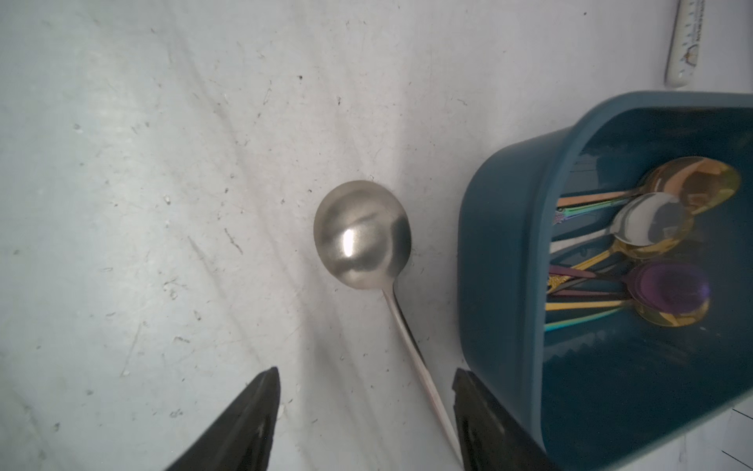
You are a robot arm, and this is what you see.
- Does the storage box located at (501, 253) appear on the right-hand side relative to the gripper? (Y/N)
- Y
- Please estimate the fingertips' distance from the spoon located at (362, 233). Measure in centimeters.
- 7 centimeters
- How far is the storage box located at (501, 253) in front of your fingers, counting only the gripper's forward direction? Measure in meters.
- 0.04 meters
